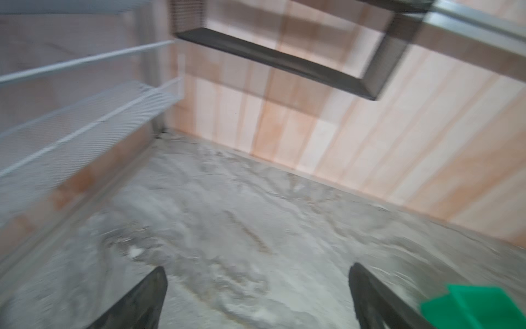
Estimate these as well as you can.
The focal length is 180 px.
sideways move needed to align with the green bin near x=463, y=303, in inches?

right 12.5 in

how far forward must the claw go to be level with the green bin near x=463, y=303
In inches, please.

4.0 in

Should the gripper go up or down in the onboard camera view so it's aimed squarely at the green bin near x=463, y=303?

down

